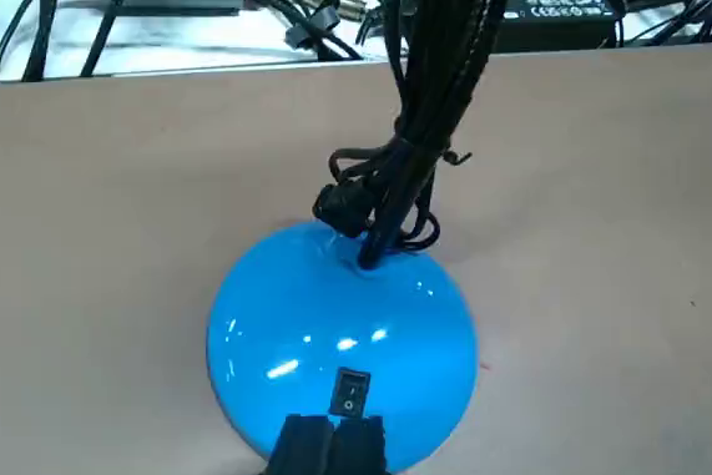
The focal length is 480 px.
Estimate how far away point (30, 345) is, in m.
0.219
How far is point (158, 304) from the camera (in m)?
0.241
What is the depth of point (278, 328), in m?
0.241
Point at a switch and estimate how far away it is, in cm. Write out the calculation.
Position in the image: (352, 394)
Edges: (333, 390), (365, 397)
Size in pixels = sqrt((365 - 333)**2 + (397 - 390)**2) = 33 px
Real size ~ 1.5 cm
Depth = focal length * real size / size in pixels = 480 * 1.5 / 33 = 21.8 cm
